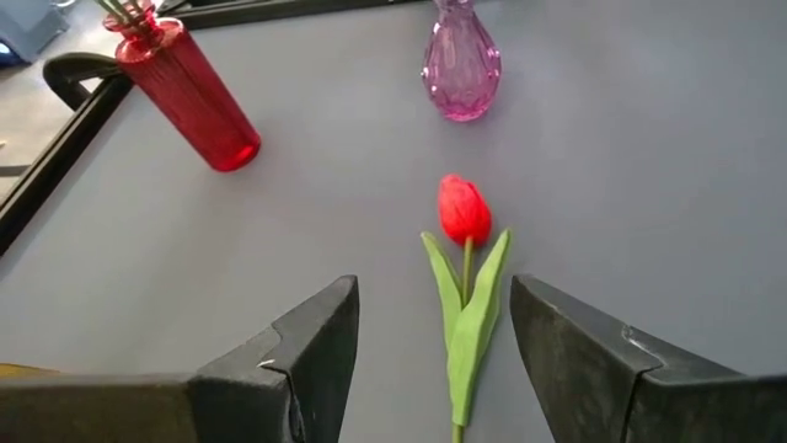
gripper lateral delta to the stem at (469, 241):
right by 0.033 metres
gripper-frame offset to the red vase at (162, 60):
left by 0.170 metres, up by 0.069 metres and forward by 0.193 metres
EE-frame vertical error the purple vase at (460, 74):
up by 0.060 metres
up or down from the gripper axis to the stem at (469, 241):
down
